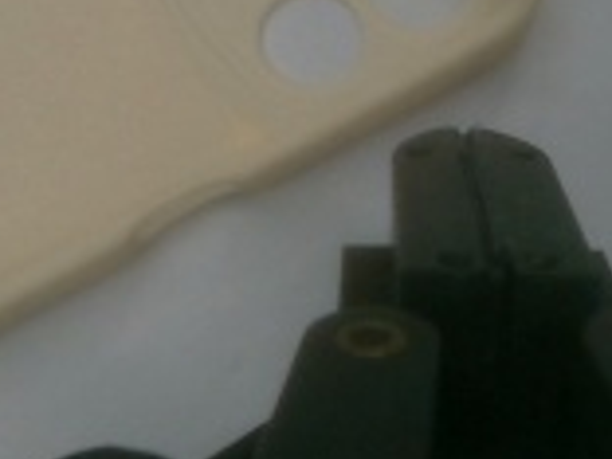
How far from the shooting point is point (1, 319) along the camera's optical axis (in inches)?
5.58

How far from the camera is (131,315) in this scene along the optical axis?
0.140m

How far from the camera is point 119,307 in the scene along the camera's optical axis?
141mm

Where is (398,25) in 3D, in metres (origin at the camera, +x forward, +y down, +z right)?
(0.139, -0.034, 0.016)

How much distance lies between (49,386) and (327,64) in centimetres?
6.8

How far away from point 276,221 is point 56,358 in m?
0.041

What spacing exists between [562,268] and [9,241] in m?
0.099

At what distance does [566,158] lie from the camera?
132 mm

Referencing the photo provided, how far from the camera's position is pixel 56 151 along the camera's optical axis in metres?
0.146

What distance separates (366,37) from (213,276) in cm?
4.6

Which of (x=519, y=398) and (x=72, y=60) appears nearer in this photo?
(x=519, y=398)

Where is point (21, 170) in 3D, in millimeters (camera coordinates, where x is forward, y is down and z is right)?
(146, -10, -47)

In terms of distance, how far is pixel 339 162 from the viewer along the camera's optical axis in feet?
0.455

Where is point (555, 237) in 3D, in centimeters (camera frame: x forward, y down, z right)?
(8.1, 0.1, 2.4)

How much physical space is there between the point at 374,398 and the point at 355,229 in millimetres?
73

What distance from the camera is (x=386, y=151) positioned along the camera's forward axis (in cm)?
13.8

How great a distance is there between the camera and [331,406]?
0.064 m

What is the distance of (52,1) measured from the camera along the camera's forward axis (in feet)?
0.488

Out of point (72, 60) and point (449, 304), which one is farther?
point (72, 60)

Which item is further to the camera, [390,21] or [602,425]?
[390,21]
